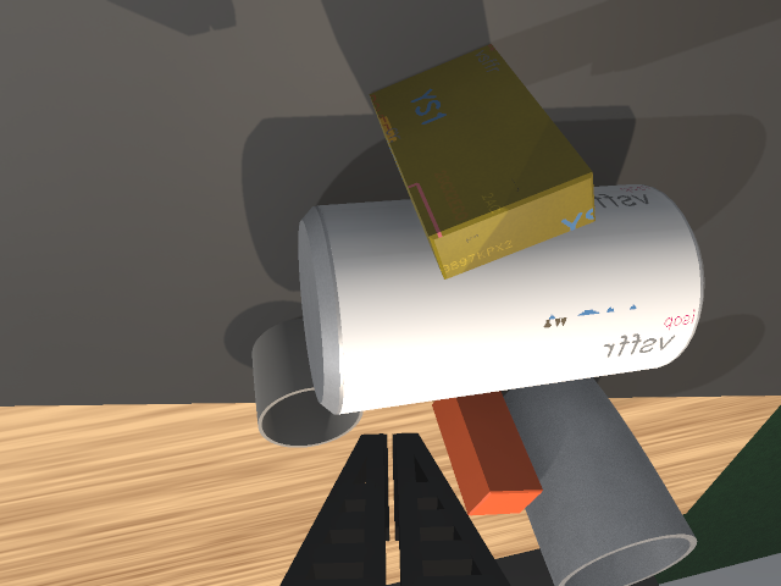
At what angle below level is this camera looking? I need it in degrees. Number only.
42
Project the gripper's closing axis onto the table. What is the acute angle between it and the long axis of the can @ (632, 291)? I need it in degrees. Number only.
6
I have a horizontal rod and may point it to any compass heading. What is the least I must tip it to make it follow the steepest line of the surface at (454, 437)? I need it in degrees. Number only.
90
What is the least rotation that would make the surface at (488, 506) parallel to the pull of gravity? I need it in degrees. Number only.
89
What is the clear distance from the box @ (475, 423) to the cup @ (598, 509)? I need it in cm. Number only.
0.7
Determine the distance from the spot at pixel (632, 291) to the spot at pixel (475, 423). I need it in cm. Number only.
12.4
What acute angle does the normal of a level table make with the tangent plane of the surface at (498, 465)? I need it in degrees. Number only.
0
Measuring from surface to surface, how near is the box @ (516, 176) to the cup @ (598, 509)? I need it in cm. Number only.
16.4
